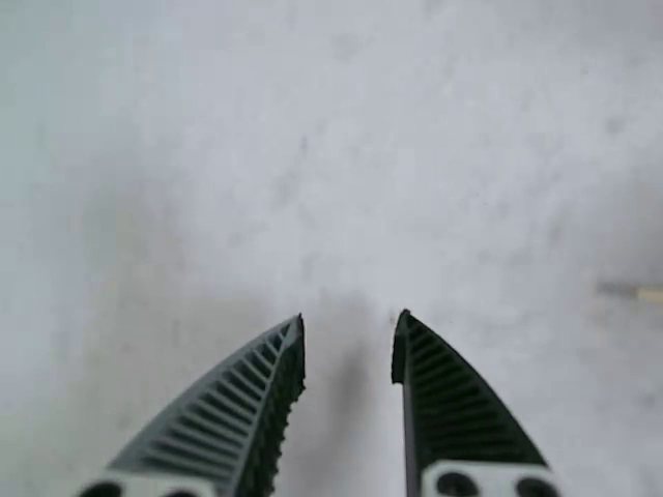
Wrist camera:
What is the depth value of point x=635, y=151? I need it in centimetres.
~14.2 centimetres
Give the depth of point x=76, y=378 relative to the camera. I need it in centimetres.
~15.8 centimetres
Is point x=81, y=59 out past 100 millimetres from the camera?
yes
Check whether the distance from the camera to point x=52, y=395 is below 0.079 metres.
no
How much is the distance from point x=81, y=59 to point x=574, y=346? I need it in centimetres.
~21.3 centimetres
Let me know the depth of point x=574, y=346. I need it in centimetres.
~13.1 centimetres
